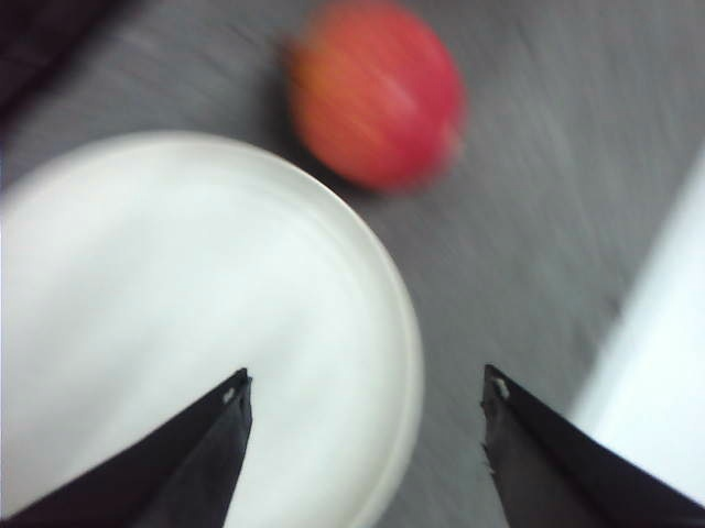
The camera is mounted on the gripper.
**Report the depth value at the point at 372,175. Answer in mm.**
It's 237 millimetres away.

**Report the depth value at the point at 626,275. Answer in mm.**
It's 286 millimetres away.

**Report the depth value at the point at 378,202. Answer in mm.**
It's 277 millimetres away.

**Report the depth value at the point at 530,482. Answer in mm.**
It's 94 millimetres away.

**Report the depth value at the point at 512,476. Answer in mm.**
It's 102 millimetres away.

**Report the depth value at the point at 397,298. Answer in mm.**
It's 255 millimetres away.

